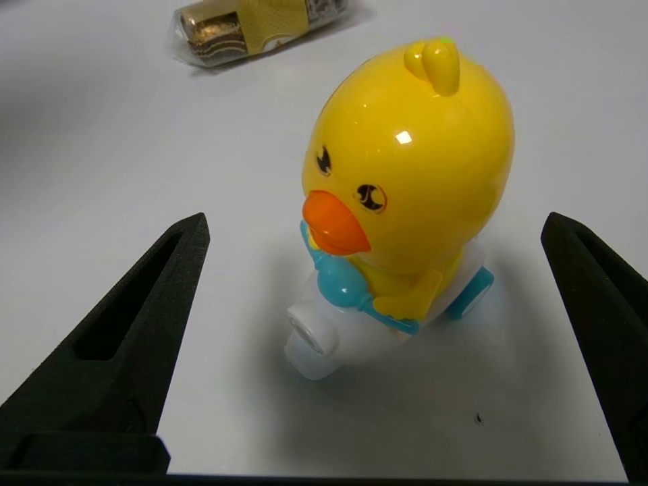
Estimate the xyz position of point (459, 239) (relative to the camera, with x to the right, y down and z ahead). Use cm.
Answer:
(3.4, -0.1, 10.8)

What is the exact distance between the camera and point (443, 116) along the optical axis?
9.4cm

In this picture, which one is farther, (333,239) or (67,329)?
(67,329)

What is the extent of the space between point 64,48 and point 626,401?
379mm

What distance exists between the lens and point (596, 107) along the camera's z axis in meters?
0.278

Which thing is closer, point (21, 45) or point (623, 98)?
point (623, 98)

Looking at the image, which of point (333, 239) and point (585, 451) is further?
point (585, 451)

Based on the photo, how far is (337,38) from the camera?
320 mm

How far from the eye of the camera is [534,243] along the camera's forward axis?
0.733 ft

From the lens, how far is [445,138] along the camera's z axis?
0.094 metres

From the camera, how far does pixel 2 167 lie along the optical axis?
25.8 centimetres

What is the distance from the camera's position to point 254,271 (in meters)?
0.217

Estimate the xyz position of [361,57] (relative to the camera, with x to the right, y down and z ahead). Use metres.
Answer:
(0.026, -0.130, 0.308)

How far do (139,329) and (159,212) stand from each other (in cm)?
16.5

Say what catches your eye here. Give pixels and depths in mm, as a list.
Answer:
- duck (407,175): 96 mm

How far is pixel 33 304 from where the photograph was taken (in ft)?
0.688

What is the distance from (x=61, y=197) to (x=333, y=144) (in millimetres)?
203

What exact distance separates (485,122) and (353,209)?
35mm
